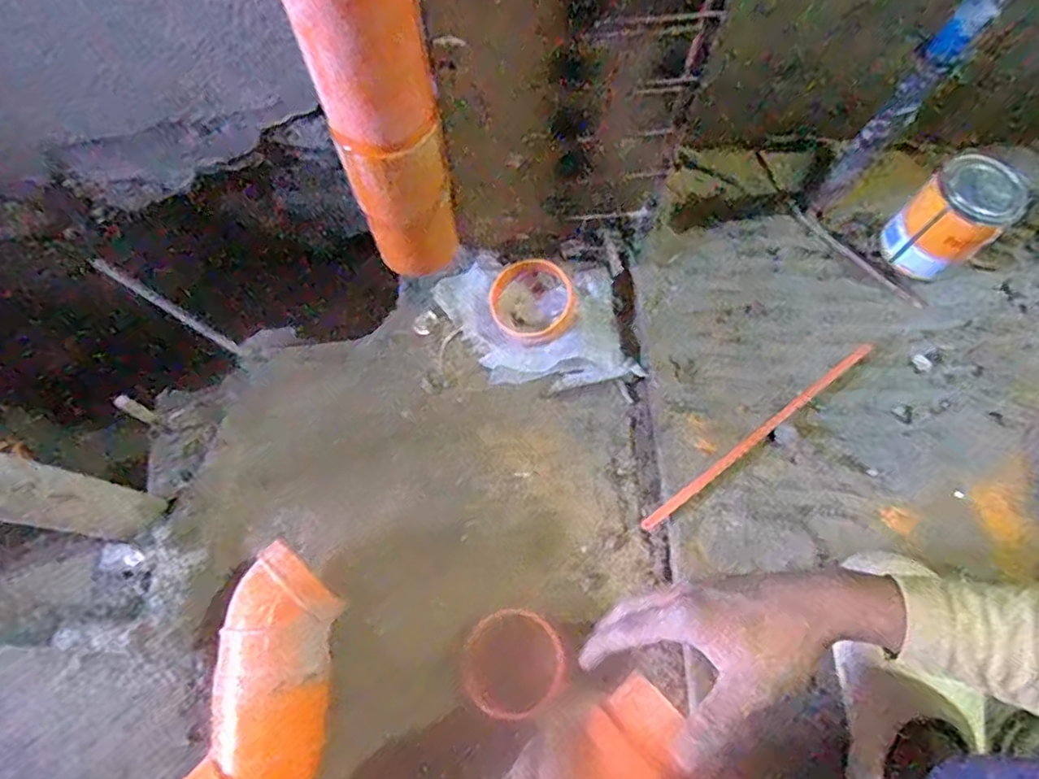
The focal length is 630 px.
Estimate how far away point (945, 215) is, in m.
0.611
